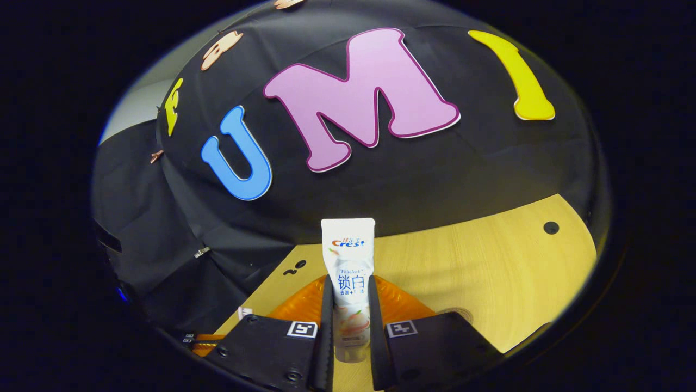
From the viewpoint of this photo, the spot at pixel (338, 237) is 138 mm away.
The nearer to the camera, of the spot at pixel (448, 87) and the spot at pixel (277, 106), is the spot at pixel (448, 87).
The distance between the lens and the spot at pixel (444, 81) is 227 mm.
